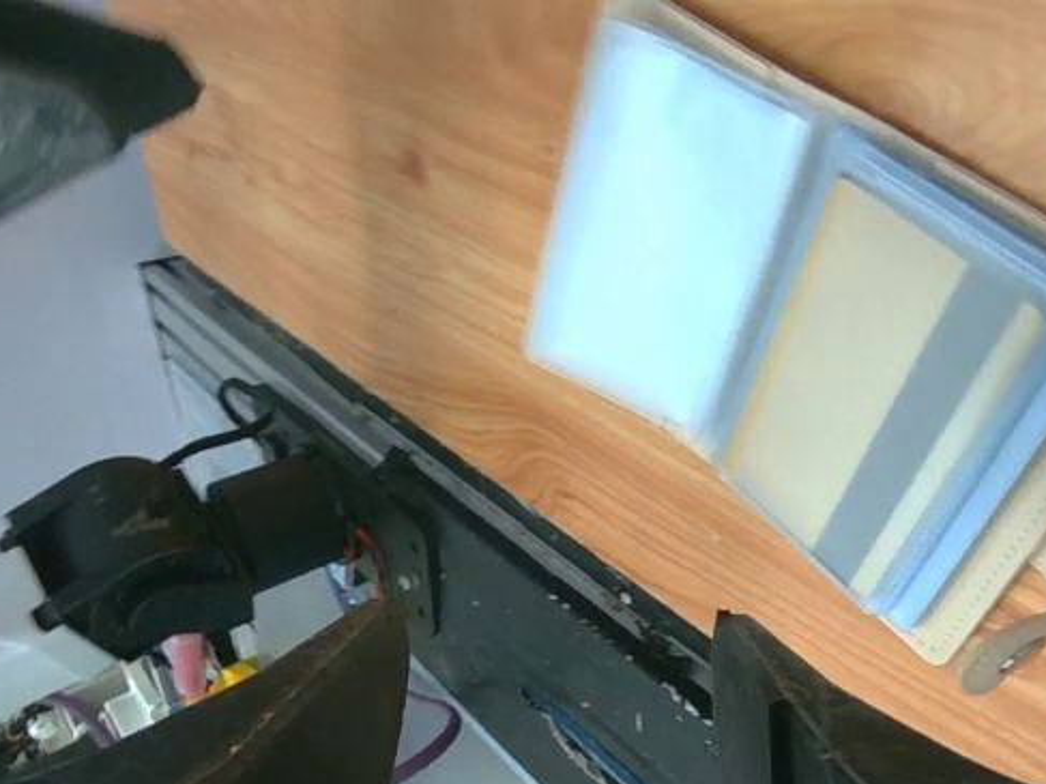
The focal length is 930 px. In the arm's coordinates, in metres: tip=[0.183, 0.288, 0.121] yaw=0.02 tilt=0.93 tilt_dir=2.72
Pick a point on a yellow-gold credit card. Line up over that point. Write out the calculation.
Yellow-gold credit card: at (879, 398)
Going straight down, the gripper lands at: (908, 449)
Error right in the picture ≈ -0.009 m
Error up in the picture ≈ 0.009 m
Picture right, in the arm's axes = (cos(yaw), sin(yaw)) = (cos(0.02), sin(0.02)) = (1.000, 0.020)
Picture up, in the arm's axes = (-sin(yaw), cos(yaw)) = (-0.020, 1.000)
Move = error right × picture right + error up × picture up = -0.009 × (1.000, 0.020) + 0.009 × (-0.020, 1.000) = (-0.009, 0.009) m
New position = tip + move = (0.183, 0.288) + (-0.009, 0.009) = (0.174, 0.297) m
Distance to move = √((-0.009)² + 0.009²) = 0.013 m
Lined up already (within 0.02 m)? 0.013 < 0.02, so yes
